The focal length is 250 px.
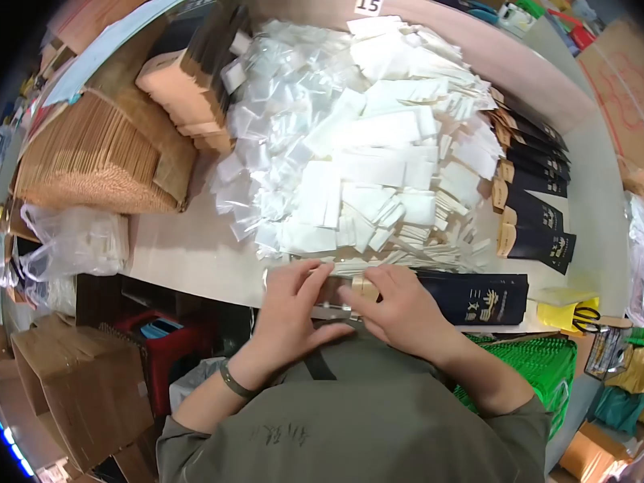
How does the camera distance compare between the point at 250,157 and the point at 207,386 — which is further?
the point at 250,157

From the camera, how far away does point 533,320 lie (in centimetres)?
38.4

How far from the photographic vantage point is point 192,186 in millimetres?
445

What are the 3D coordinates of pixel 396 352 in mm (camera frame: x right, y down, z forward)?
(104, 157, 315)

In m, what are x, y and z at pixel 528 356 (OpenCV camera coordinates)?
(0.674, 0.372, 0.533)

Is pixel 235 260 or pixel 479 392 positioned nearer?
pixel 479 392

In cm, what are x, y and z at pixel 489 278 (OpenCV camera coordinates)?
(28.4, 5.9, 34.7)

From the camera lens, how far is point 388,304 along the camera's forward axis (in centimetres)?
28.8

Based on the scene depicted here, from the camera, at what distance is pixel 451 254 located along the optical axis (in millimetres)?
369

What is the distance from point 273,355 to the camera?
277mm

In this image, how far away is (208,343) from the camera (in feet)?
2.875

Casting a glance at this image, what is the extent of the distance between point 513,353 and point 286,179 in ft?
2.918

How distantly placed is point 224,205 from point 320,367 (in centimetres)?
31.3

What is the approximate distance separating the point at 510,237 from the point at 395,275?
0.308m

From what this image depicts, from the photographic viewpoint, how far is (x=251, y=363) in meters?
0.279

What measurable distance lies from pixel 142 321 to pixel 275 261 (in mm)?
777

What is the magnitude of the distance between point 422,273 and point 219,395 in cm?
34.1

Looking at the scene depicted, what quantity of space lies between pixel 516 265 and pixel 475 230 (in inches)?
5.09

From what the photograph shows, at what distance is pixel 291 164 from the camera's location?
0.384 m

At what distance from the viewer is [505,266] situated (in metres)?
0.402
